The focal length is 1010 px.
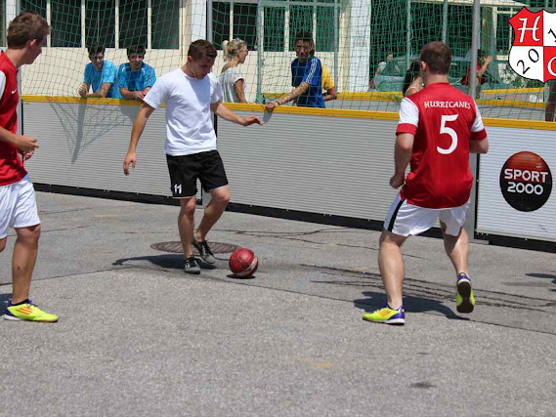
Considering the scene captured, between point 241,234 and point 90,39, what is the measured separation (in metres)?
5.30

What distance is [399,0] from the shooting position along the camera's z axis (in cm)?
1461

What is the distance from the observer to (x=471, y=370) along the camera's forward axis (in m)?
5.57

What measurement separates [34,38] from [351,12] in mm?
8230

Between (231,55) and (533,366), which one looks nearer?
(533,366)

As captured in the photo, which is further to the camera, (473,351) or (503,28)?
(503,28)

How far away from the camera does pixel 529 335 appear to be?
254 inches

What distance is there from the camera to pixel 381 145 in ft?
35.9

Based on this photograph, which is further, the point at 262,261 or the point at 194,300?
the point at 262,261

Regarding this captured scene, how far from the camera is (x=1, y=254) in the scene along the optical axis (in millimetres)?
9110

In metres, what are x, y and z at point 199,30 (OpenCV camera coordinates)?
(-1.02, -2.32, 13.22)

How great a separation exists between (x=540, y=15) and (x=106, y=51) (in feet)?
19.5

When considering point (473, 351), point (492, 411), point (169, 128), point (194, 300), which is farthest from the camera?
point (169, 128)

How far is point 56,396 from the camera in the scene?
4966 mm

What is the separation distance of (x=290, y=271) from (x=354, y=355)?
2.75 metres

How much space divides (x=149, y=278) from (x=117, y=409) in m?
3.21

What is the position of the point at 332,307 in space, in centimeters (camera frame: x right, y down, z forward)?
(38, 69, 708)

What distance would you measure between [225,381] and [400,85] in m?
7.35

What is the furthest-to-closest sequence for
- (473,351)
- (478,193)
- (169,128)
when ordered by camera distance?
1. (478,193)
2. (169,128)
3. (473,351)

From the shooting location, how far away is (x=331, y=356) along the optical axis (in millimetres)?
5772

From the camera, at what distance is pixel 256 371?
5437 mm

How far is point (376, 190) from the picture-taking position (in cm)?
1102

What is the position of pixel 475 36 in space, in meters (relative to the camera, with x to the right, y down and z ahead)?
(2.04, -1.78, 10.49)
